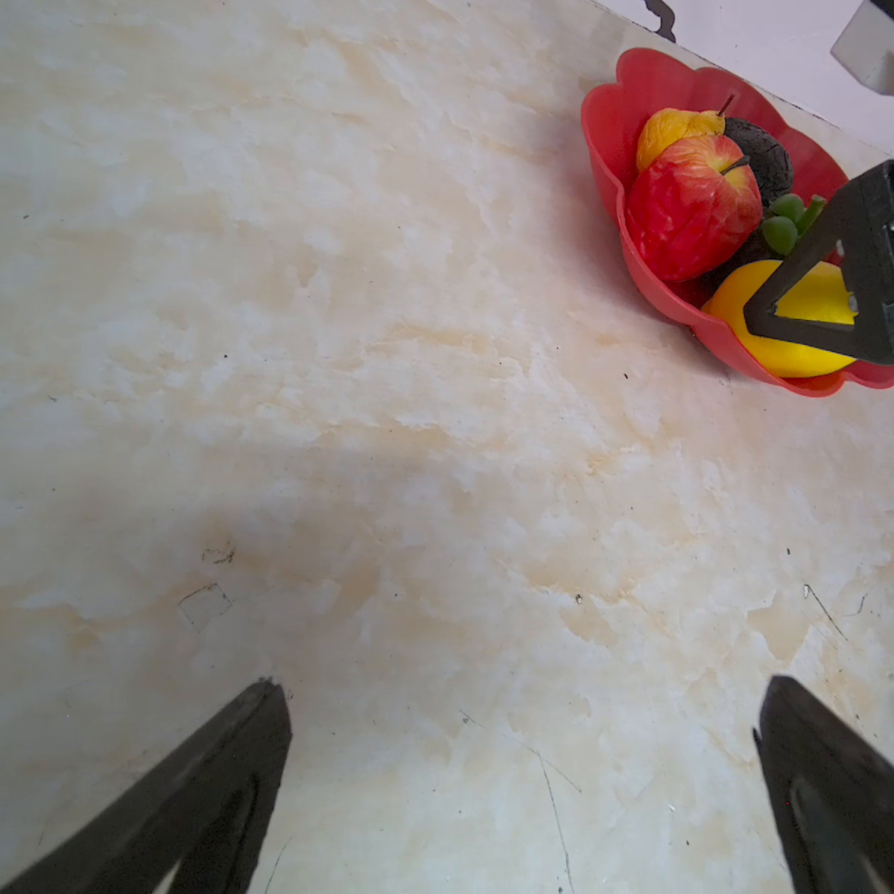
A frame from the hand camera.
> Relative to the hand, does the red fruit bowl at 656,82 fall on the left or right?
The red fruit bowl is positioned to the gripper's right.
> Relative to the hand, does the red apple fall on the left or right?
The red apple is positioned to the gripper's right.
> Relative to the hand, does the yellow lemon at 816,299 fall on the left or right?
The yellow lemon at 816,299 is positioned to the gripper's right.
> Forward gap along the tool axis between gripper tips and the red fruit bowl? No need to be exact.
Projected onto the approach axis, the distance from the fingertips to the red fruit bowl comes to 334 mm.
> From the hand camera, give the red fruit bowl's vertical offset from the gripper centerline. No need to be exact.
To bring the jaws onto the red fruit bowl vertically in the wrist view, the gripper should travel 131 mm up.
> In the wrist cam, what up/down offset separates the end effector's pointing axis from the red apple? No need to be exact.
In the end effector frame, the vertical misalignment between the approach axis and the red apple is 65 mm up.
